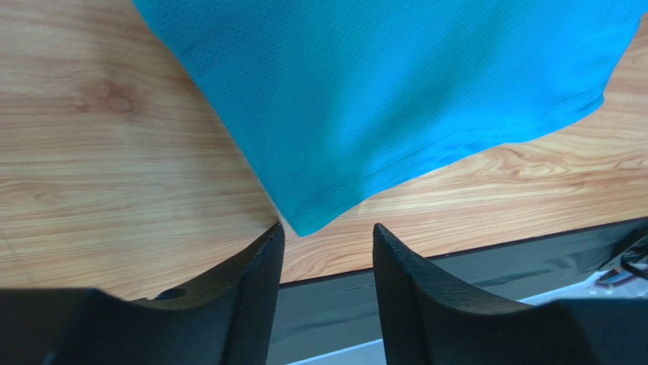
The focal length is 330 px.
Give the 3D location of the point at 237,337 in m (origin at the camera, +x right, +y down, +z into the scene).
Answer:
(-0.021, 0.035, 0.074)

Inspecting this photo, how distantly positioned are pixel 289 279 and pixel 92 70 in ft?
0.449

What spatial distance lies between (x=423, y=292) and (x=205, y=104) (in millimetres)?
79

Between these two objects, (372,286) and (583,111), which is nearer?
(583,111)

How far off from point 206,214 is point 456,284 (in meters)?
0.094

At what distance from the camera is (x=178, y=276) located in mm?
152

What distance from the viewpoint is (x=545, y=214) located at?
233mm

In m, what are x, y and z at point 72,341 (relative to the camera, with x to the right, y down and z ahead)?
(-0.025, 0.015, 0.032)

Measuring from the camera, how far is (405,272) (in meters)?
0.087

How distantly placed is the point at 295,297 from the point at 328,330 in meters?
0.068

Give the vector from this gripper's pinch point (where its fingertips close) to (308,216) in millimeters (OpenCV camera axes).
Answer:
(-8, -6, -7)

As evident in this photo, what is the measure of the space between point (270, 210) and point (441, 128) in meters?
0.078

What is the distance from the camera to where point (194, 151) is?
10.8cm

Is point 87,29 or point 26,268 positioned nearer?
point 87,29

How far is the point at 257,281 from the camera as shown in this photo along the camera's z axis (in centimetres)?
9.4

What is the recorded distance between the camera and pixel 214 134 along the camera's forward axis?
0.106 metres

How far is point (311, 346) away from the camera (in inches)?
10.32

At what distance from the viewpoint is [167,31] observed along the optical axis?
0.079 m

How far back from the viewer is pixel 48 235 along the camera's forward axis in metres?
0.113

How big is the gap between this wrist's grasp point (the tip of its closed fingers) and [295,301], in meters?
0.077

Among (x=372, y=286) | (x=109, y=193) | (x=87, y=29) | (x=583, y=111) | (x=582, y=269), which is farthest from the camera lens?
(x=582, y=269)

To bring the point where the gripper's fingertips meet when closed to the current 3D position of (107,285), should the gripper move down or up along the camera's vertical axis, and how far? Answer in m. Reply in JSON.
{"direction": "down", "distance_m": 0.024}

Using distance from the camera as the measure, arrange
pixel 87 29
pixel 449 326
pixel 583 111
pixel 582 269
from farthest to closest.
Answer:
pixel 582 269, pixel 583 111, pixel 87 29, pixel 449 326

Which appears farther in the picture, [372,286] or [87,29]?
[372,286]

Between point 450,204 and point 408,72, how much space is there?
0.315 feet

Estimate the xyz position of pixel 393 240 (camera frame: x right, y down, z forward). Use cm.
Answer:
(2.3, 2.0, 11.8)

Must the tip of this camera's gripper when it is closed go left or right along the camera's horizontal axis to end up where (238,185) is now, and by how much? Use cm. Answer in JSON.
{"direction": "left", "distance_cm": 3.3}
